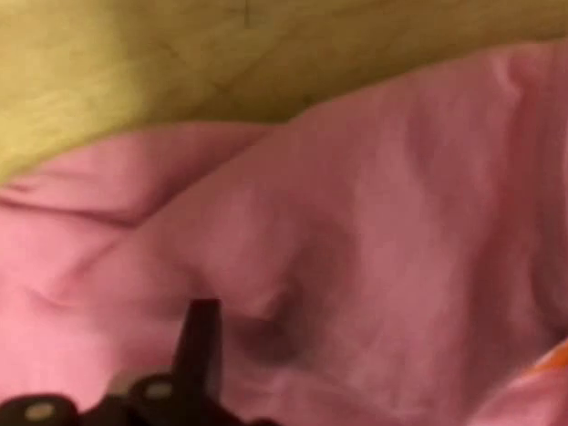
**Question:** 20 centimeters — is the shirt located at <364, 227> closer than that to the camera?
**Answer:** yes

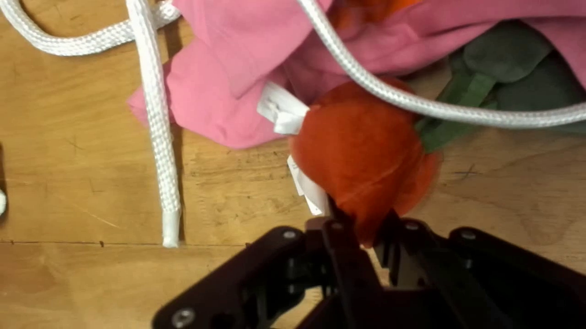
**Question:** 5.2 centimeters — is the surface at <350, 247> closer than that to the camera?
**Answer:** no

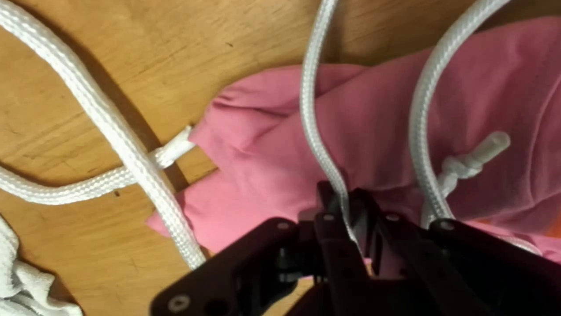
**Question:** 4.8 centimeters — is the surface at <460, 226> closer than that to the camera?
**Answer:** no

